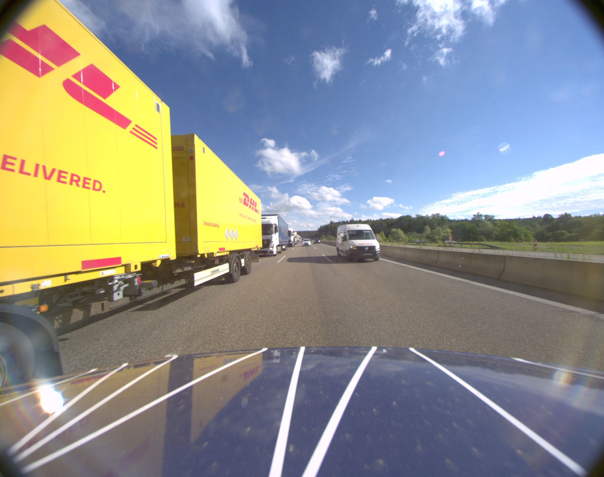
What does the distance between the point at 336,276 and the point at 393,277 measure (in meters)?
2.32

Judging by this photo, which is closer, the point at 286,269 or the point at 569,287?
the point at 569,287

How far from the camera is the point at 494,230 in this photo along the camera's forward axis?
2930 inches

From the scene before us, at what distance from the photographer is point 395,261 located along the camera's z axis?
45.9ft

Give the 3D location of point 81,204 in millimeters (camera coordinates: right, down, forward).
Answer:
(-2495, -405, 2389)

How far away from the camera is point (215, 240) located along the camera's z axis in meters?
6.06

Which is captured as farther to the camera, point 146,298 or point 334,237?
point 334,237

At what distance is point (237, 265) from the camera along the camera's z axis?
813 cm

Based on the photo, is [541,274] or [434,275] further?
[434,275]

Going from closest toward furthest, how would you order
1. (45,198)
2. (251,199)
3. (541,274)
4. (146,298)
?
(45,198), (146,298), (541,274), (251,199)

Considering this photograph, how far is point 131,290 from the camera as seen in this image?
3211 mm

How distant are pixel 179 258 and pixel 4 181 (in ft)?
10.6

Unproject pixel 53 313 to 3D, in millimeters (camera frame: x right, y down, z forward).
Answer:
(-3311, 958, 2818)

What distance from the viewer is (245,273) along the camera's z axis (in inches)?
367

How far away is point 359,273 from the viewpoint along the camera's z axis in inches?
391

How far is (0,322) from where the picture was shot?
215 cm

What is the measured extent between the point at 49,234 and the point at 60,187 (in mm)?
490

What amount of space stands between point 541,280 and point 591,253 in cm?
2469

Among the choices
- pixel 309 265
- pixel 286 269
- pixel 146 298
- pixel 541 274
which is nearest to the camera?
pixel 146 298

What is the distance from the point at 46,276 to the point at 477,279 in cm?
1080

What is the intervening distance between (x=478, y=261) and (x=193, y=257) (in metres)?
9.93

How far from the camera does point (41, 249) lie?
2.01 meters

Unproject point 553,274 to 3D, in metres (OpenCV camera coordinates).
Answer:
(6.78, 0.90, 5.75)
